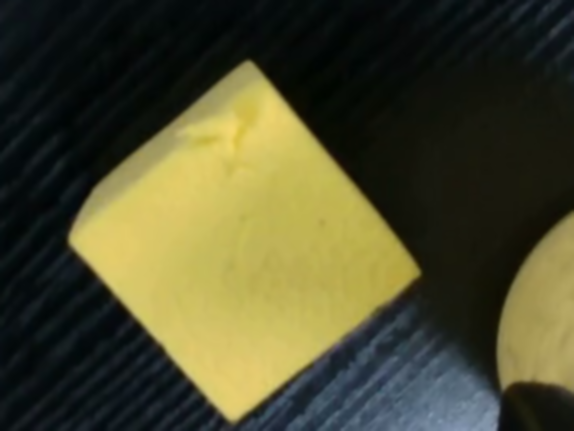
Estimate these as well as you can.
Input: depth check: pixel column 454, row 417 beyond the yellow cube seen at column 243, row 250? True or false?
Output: true
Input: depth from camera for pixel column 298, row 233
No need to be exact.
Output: 119 millimeters
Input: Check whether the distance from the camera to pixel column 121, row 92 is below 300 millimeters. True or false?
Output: true
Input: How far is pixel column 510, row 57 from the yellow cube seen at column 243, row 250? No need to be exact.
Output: 69 millimeters
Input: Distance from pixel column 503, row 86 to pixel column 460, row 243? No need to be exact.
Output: 28 millimeters
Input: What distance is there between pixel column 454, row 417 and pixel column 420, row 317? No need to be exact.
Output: 20 millimeters
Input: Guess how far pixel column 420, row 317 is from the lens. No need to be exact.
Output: 174 millimeters
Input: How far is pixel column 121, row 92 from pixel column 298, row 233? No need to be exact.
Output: 56 millimeters
